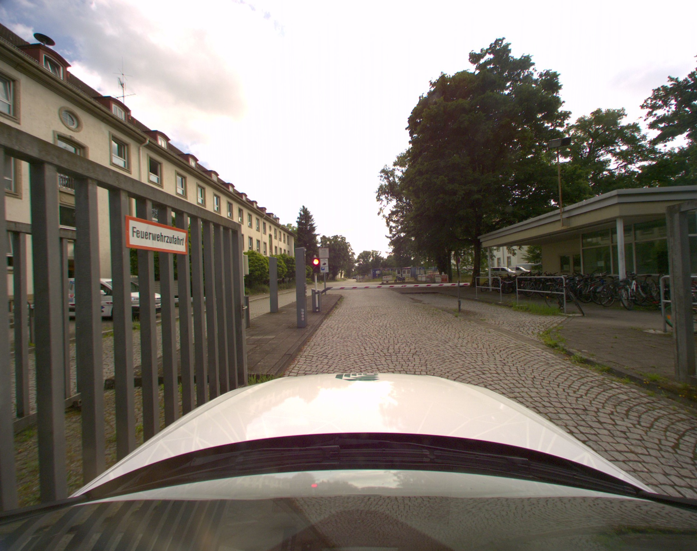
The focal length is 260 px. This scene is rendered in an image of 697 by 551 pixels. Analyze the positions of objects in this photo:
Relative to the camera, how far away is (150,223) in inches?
75.4

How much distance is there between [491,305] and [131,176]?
12481mm

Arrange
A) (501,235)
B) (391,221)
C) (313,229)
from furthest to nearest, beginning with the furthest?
(313,229) → (391,221) → (501,235)

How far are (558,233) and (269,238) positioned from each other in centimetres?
4264

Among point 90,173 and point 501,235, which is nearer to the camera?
point 90,173

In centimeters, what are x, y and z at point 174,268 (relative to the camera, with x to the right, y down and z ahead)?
(-149, -5, 217)

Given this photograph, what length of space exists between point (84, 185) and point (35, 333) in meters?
0.83

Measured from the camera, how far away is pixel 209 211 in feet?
8.75

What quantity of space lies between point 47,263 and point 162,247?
735mm

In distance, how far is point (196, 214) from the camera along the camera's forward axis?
248 centimetres

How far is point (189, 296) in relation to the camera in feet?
7.65

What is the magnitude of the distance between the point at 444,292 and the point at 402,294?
10.9 ft

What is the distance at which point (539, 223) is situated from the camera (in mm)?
12193

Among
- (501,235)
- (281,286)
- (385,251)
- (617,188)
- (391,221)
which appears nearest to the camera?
(617,188)

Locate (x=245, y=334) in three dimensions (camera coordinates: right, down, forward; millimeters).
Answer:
(-1378, 760, 3324)

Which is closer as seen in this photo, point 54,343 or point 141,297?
point 54,343

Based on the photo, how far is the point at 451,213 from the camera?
19097 mm

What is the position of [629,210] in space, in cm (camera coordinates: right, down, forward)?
(903, -206, 853)

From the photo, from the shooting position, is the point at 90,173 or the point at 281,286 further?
the point at 281,286

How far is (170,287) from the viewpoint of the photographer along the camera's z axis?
2.13m

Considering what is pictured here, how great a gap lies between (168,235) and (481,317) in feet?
28.5

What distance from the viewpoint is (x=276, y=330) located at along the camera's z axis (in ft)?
22.3

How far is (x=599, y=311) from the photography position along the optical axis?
7752 millimetres
